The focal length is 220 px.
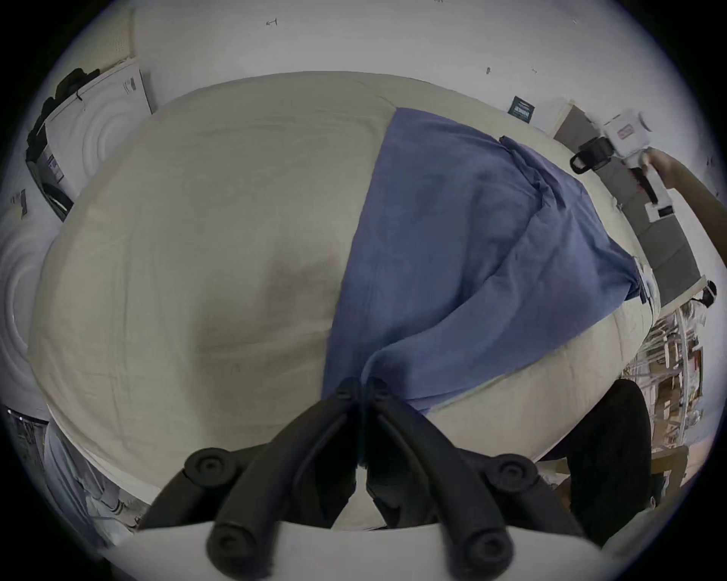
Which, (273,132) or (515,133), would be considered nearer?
(273,132)

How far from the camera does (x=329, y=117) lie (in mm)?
257

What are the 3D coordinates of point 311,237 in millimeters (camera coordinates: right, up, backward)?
(-42, 44, -167)

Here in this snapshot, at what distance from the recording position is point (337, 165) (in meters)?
0.204

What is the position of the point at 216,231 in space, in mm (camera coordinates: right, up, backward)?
(-130, 53, -155)

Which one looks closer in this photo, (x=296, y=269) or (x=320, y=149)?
(x=296, y=269)

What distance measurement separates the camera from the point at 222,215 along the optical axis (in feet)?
0.529

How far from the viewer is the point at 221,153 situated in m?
0.199

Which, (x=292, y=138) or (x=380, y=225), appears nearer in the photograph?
(x=380, y=225)

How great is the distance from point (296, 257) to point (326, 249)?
0.025m

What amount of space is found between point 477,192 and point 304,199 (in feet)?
0.629

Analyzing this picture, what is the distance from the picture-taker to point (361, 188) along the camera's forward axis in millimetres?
194

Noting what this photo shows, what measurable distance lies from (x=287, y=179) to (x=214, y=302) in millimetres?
135

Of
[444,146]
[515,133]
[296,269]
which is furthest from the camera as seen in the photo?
[515,133]

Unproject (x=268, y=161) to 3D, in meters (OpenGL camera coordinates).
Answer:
(-0.106, 0.145, -0.195)

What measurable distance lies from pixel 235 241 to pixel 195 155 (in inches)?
7.84

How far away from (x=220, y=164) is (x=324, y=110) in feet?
0.663

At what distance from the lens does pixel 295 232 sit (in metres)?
0.166

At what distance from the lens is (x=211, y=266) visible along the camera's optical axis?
145 millimetres

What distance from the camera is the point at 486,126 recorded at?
377mm

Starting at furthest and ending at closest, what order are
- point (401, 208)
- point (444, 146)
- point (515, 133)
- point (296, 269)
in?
point (515, 133) → point (444, 146) → point (401, 208) → point (296, 269)

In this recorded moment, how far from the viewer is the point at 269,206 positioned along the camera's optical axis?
17.2cm

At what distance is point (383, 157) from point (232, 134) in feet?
0.746
